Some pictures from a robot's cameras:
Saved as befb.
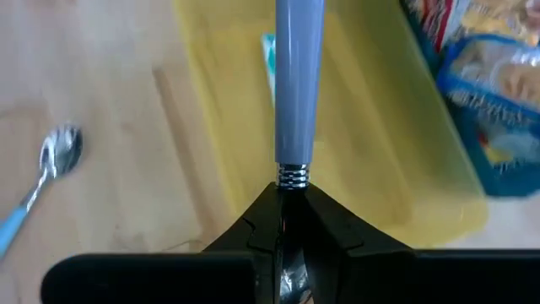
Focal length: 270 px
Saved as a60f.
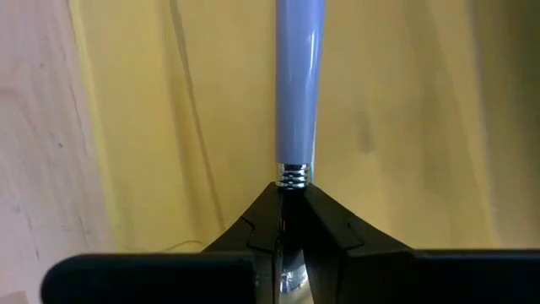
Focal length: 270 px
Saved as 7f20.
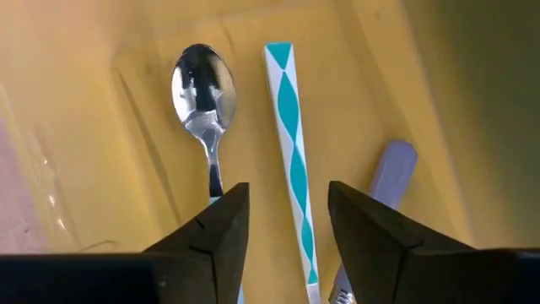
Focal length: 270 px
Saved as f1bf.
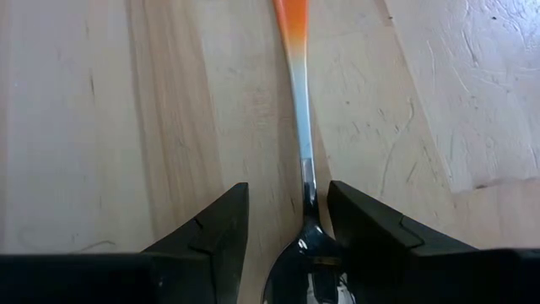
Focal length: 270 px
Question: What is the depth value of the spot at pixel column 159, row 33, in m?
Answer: ~0.123 meters

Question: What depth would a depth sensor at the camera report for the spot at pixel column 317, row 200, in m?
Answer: ~0.105 meters

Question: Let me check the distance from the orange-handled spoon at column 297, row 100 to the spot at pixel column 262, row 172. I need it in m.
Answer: ~0.032 meters

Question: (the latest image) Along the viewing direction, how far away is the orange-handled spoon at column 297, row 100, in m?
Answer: ~0.113 meters

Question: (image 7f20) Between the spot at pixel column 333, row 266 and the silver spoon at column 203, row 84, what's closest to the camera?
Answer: the silver spoon at column 203, row 84

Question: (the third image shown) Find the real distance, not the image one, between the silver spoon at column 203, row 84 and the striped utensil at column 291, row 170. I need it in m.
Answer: ~0.058 meters

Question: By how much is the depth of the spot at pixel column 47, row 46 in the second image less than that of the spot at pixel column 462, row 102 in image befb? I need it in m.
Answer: 0.094 meters

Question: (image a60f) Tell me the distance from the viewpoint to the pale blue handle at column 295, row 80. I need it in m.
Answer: ~0.090 meters

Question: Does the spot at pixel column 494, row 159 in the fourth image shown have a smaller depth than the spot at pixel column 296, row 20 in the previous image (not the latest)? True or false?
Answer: true

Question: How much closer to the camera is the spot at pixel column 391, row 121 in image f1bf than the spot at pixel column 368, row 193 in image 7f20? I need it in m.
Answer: 0.042 meters

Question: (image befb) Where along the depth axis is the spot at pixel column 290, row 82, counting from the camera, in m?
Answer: ~0.090 meters

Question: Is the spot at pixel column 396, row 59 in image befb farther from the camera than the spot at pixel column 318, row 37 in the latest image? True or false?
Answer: true

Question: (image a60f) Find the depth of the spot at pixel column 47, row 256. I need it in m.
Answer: ~0.121 meters

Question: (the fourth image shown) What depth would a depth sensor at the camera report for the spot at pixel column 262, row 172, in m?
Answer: ~0.110 meters

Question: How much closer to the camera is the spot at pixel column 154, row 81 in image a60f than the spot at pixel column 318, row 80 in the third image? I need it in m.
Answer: 0.025 meters

